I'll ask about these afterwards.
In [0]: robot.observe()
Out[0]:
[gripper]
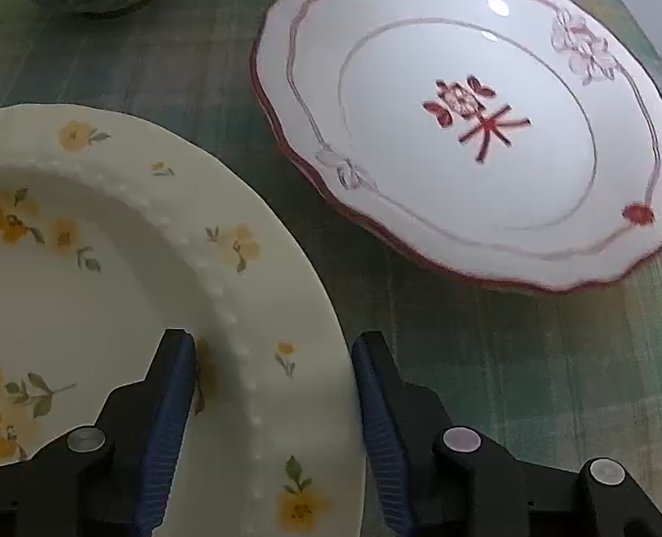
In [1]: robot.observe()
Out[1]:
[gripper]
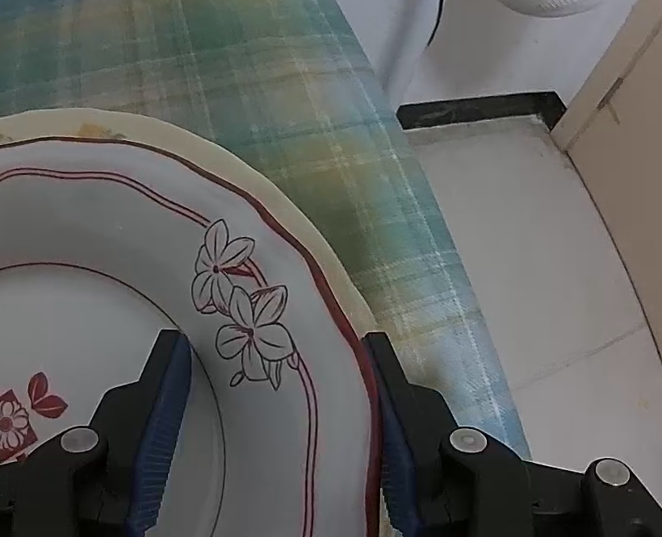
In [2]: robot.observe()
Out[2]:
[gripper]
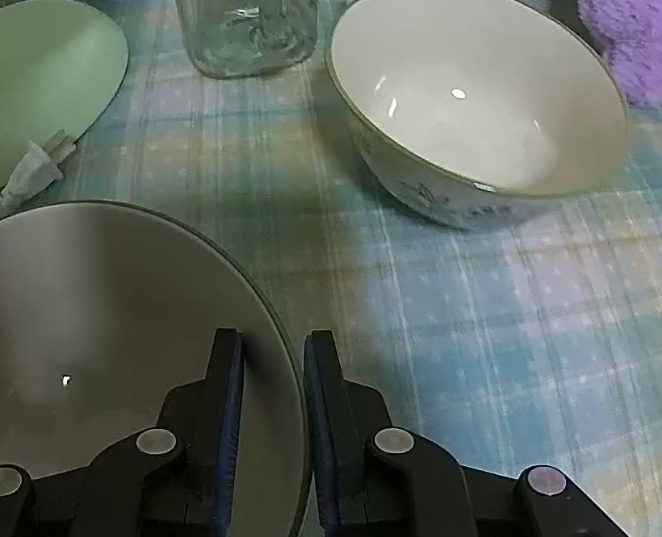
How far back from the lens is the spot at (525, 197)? Relative to the camera, the spot at (525, 197) sits at a depth of 0.145 meters.
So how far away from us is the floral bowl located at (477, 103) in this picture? From the viewpoint of this photo, the floral bowl located at (477, 103) is 0.217 meters away.
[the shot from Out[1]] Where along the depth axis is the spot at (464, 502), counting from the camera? The scene depth at the spot at (464, 502) is 0.075 meters.
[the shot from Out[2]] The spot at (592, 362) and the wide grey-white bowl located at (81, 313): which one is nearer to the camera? When the spot at (592, 362) and the wide grey-white bowl located at (81, 313) are compared by distance to the camera, the closer is the wide grey-white bowl located at (81, 313).
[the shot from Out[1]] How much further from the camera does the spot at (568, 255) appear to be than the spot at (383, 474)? How much farther the spot at (568, 255) is than the spot at (383, 474) from the camera: 0.993 meters.
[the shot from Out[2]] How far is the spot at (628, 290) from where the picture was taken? The spot at (628, 290) sits 0.211 meters from the camera.
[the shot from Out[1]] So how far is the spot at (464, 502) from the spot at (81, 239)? As the crow flies, the spot at (464, 502) to the spot at (81, 239) is 0.117 meters.
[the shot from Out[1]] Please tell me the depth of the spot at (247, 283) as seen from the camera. The range from the camera to the spot at (247, 283) is 0.114 meters.
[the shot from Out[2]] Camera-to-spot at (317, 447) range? Relative to the camera, the spot at (317, 447) sits at a depth of 0.085 meters.
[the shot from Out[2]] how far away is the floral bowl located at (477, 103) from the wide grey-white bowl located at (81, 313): A string stretched from the wide grey-white bowl located at (81, 313) to the floral bowl located at (477, 103) would measure 0.188 meters.
